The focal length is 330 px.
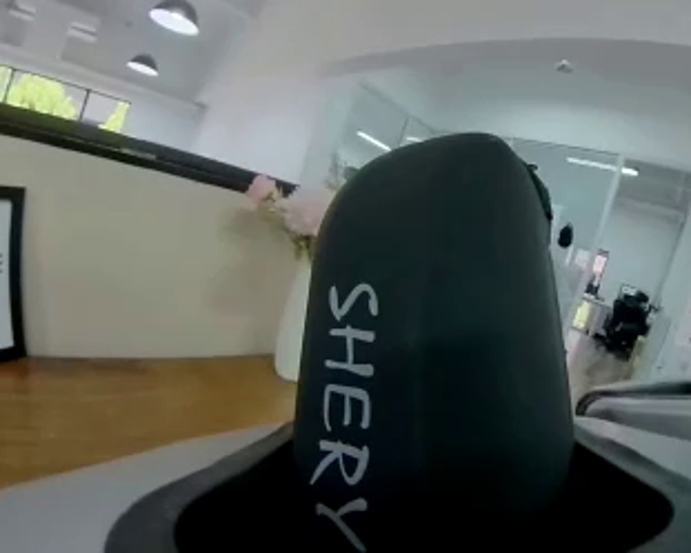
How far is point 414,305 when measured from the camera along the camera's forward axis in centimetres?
7.9

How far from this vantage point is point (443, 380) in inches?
2.88

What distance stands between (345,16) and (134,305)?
3.21m

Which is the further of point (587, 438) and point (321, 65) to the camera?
point (321, 65)

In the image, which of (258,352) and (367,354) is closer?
(367,354)

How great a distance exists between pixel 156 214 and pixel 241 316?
0.670 ft

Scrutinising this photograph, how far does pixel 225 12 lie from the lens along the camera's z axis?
13.152ft

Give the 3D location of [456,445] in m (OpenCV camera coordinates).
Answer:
(0.024, 0.040, 0.070)

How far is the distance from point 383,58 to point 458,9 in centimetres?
74.1

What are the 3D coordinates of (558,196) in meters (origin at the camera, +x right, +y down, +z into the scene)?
(2.160, -0.828, 2.915)

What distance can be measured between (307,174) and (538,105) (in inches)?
101.07

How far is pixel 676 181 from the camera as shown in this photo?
2431mm

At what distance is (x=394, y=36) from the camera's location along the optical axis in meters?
2.14

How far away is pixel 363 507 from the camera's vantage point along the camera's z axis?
78 mm

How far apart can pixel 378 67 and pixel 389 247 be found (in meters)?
3.01

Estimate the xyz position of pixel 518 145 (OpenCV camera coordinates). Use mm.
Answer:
(1890, -1488, 3236)

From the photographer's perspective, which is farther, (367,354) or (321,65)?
(321,65)

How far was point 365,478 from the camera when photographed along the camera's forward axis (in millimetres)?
78

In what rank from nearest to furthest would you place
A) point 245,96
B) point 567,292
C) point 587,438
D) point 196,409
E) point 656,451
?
1. point 656,451
2. point 587,438
3. point 196,409
4. point 567,292
5. point 245,96

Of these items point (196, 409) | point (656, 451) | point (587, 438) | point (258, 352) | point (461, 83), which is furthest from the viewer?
point (461, 83)

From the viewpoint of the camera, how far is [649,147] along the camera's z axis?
2162 mm

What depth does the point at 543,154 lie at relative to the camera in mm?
3034

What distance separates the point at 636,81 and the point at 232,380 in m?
3.79
